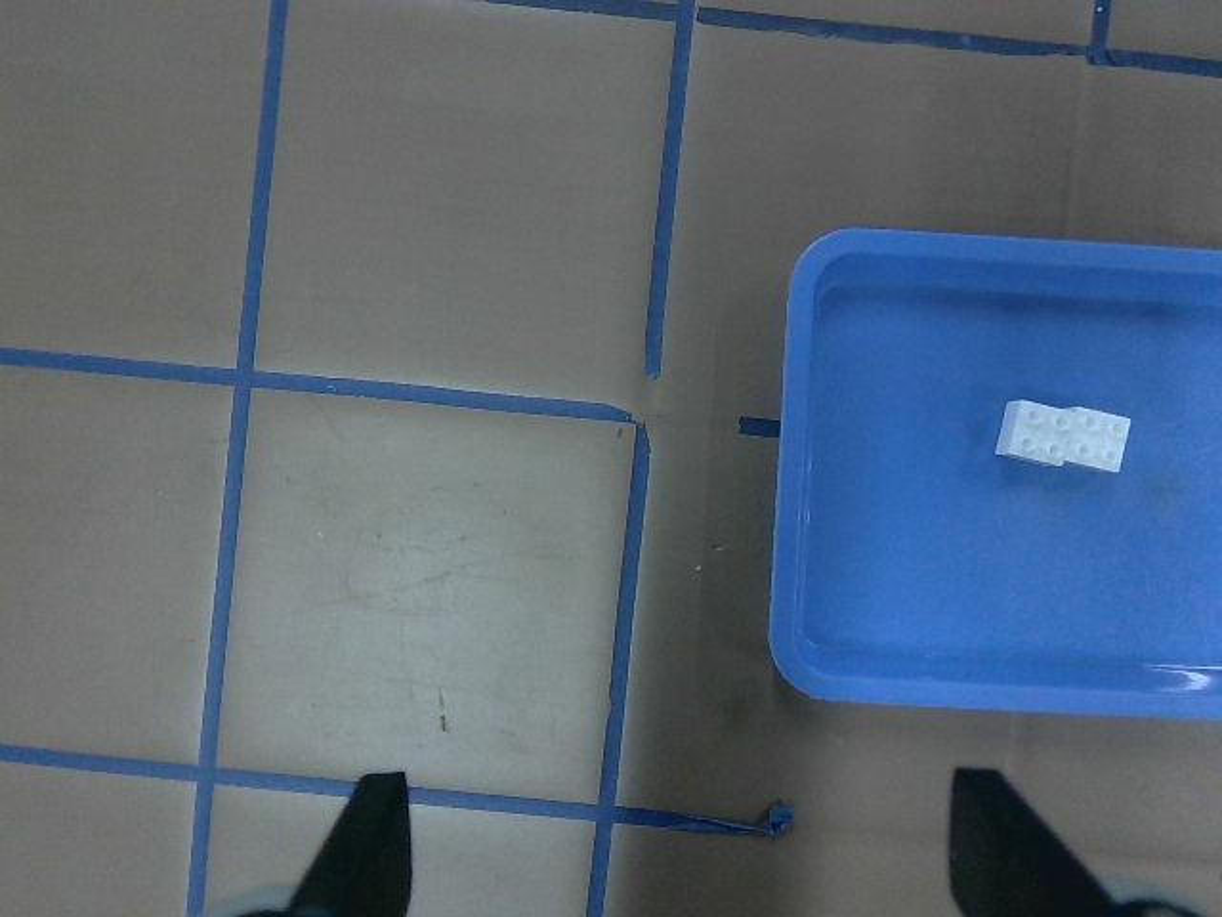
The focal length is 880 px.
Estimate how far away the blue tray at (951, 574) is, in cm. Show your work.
Actual size ≈ 26.1 cm
Edge pixels: (994, 707), (1018, 239)
Apparent size = √((1018 - 994)² + (707 - 239)²) = 469 px
Distance from the camera = focal length × actual size / apparent size = 880 × 26.1 / 469 = 49.0 cm
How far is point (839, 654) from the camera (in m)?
0.521
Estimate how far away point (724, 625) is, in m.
0.525
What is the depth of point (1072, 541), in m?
0.525
